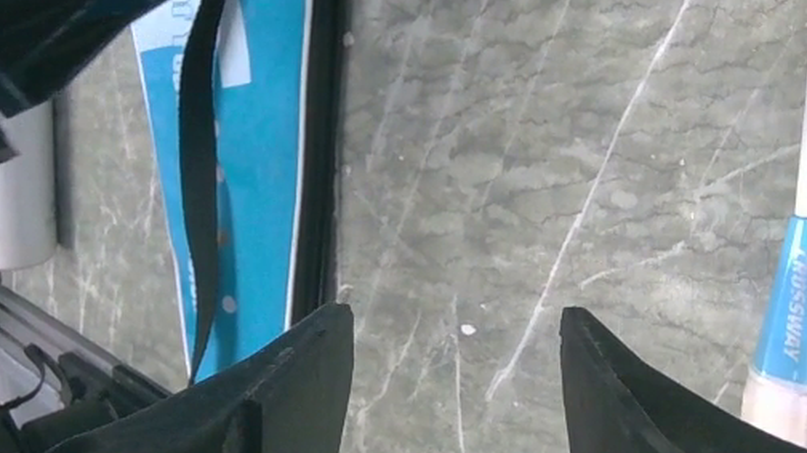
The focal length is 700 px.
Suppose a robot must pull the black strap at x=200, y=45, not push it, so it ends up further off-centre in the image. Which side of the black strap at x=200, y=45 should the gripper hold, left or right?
left
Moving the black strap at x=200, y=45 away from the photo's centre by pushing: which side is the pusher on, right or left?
right
